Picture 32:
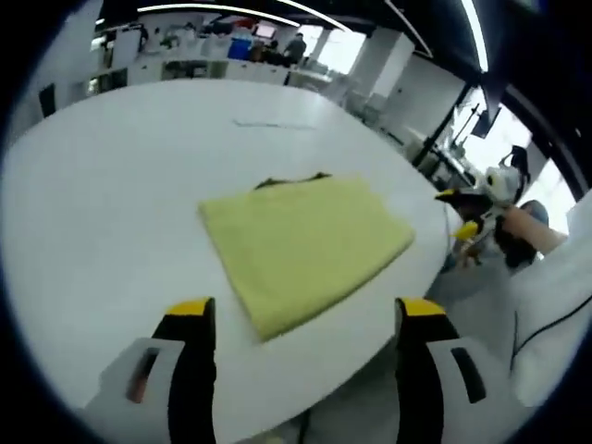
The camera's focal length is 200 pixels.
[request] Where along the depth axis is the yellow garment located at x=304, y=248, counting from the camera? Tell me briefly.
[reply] Roughly 275 millimetres from the viewpoint.
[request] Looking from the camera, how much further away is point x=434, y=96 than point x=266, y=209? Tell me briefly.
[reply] 2940 millimetres, approximately.
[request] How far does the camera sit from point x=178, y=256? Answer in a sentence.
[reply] I'd estimate 201 millimetres.
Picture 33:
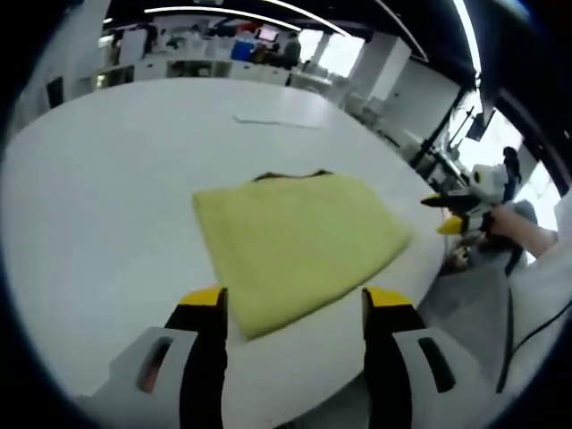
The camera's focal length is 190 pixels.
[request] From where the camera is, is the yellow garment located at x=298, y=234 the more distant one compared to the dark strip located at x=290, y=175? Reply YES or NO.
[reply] NO
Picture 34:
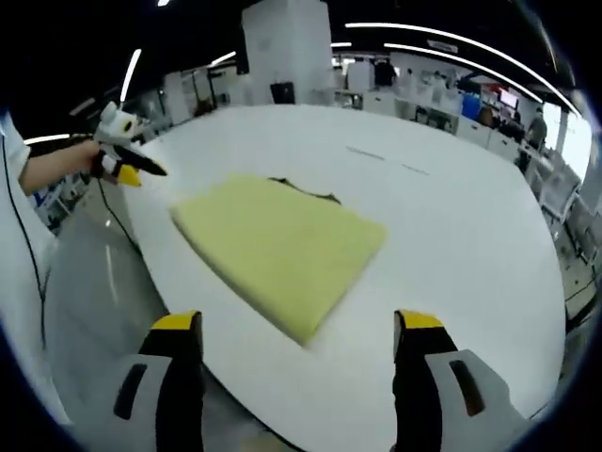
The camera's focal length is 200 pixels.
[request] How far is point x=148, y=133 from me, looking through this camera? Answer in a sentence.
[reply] Point x=148, y=133 sits about 3991 millimetres away.
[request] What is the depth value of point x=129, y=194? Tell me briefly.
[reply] Depth: 529 millimetres.
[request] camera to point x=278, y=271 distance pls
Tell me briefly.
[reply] 256 millimetres or so.
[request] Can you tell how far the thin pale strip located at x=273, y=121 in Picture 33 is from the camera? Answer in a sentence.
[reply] That's 514 millimetres.
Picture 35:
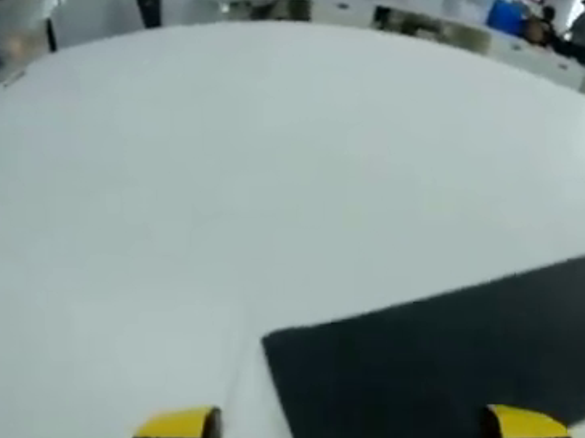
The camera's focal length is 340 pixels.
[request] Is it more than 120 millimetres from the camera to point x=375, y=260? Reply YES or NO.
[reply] YES
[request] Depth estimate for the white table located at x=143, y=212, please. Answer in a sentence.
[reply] The white table located at x=143, y=212 sits about 248 millimetres away.
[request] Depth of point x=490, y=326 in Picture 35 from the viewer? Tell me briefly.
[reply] 169 millimetres from the camera.
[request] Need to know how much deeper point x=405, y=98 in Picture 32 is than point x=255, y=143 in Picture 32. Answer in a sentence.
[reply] That's about 3382 millimetres.
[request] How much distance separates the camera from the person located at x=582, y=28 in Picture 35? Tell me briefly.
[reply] Roughly 2633 millimetres from the viewpoint.
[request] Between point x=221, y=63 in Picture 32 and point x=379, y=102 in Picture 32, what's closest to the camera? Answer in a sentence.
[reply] It's point x=221, y=63 in Picture 32.
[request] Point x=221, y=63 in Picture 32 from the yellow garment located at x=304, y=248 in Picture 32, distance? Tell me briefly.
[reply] Somewhere around 2664 millimetres.
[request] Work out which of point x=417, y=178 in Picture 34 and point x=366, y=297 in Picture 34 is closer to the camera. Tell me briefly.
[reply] point x=366, y=297 in Picture 34
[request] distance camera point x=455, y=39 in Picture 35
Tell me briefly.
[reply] Depth: 2484 millimetres.
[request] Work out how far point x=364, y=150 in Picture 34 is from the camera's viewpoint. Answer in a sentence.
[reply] That's 523 millimetres.
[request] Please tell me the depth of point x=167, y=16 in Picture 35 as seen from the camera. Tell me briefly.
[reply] Roughly 2013 millimetres from the viewpoint.
